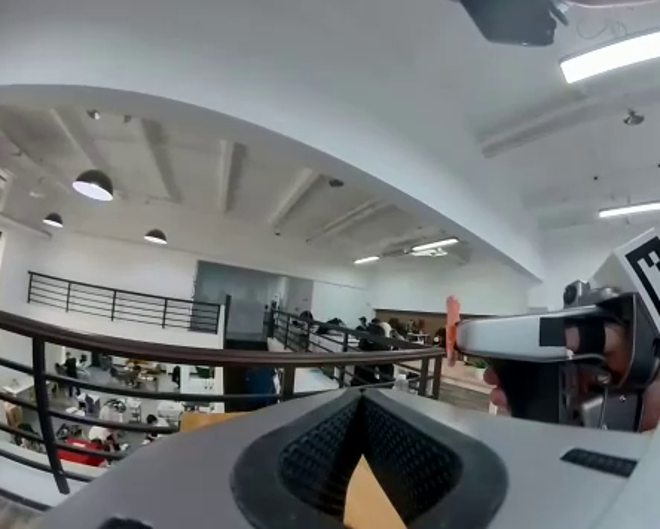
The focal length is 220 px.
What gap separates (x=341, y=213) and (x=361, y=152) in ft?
12.02

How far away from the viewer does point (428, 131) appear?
1719mm

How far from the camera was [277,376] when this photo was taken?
475.4 centimetres

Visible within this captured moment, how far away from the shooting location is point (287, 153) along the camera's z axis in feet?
3.94

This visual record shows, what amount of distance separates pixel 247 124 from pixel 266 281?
18.484ft

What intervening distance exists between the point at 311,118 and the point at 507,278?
460.1cm

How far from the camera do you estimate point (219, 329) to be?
4563 millimetres

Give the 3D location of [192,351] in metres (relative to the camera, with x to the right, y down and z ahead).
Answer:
(-0.607, 0.364, 0.880)

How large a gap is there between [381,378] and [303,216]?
4081mm

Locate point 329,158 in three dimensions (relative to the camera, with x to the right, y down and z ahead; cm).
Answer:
(-1.4, -58.9, 119.7)

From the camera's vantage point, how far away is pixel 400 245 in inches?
211.87

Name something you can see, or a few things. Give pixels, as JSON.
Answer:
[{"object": "shrimp", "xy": [452, 324]}, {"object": "railing", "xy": [116, 343]}]

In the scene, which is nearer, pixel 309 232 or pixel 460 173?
pixel 460 173

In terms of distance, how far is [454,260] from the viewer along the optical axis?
4813 mm

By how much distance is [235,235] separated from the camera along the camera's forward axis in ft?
18.98

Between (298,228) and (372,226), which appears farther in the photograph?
(298,228)

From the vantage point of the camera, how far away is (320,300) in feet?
19.99

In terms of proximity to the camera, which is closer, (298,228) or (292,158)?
(292,158)
